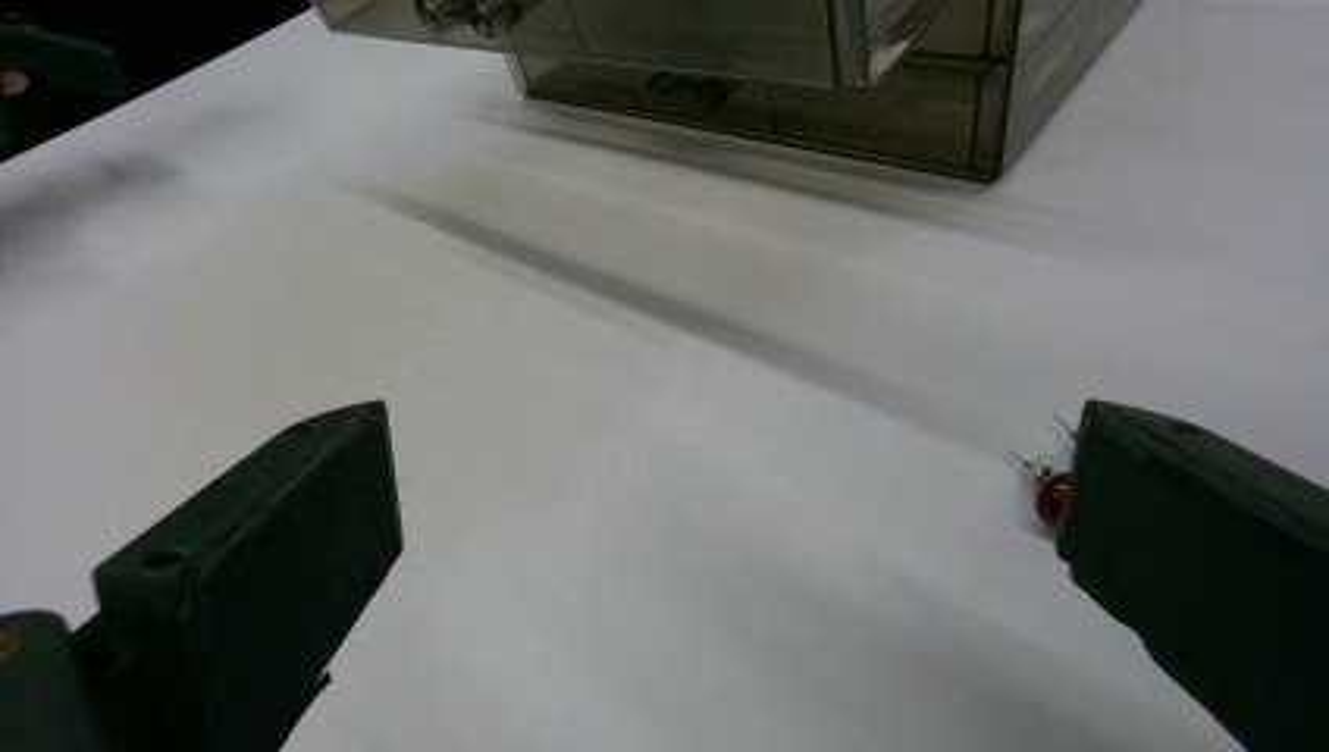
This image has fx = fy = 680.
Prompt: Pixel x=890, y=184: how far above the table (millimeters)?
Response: 0 mm.

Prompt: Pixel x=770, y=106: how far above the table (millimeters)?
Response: 15 mm.

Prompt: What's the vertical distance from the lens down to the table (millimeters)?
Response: 132 mm.

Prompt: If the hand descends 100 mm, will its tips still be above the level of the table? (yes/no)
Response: No.

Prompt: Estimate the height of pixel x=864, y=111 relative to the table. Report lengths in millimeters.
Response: 19 mm.

